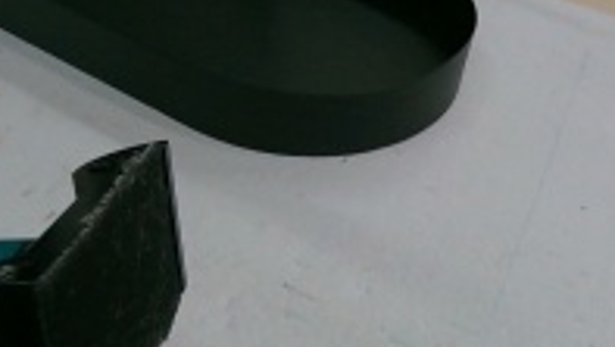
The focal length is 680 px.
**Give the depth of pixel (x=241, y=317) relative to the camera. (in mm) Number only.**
209

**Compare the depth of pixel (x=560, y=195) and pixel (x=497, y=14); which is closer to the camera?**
pixel (x=560, y=195)

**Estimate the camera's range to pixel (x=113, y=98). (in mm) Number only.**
286

